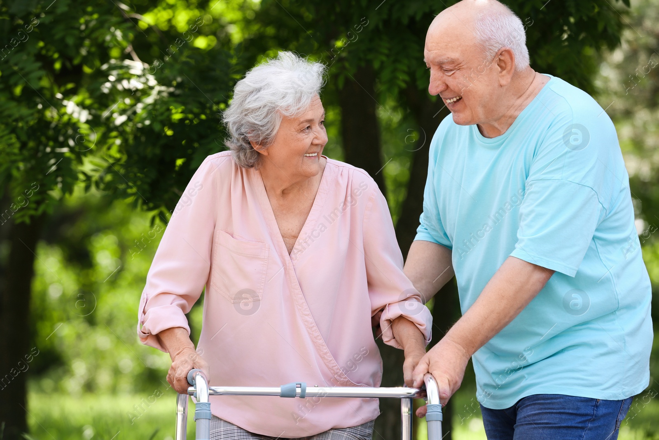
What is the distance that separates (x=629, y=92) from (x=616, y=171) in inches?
599

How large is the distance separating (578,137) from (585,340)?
591 millimetres

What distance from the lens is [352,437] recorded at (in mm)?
4645

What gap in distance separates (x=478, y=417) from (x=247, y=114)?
10.8 metres

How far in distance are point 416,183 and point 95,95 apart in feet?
7.42

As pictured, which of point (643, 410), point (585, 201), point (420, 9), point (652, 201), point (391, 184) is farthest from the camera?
point (643, 410)

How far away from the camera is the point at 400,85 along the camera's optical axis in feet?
24.2

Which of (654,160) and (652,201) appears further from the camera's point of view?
(654,160)

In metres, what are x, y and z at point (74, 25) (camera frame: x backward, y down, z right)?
(-7.68, -1.07, -1.40)

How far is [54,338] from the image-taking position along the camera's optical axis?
111 ft

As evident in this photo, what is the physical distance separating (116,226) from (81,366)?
13.9 meters

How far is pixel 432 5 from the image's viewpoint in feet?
22.9

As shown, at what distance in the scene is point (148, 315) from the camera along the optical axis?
4.46 m

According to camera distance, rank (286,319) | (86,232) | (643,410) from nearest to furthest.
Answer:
(286,319), (643,410), (86,232)

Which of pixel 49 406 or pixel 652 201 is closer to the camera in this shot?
pixel 652 201

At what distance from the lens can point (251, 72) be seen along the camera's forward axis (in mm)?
4922

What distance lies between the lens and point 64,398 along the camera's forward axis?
77.9ft

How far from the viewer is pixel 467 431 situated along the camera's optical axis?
1311 centimetres

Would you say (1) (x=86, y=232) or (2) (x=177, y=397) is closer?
(2) (x=177, y=397)

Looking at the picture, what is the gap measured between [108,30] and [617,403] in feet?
14.5

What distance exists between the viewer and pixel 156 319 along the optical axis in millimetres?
4402

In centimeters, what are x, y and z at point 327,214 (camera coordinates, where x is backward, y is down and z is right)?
(-483, -2, -1)

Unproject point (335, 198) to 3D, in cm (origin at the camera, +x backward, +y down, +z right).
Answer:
(-489, -8, 2)
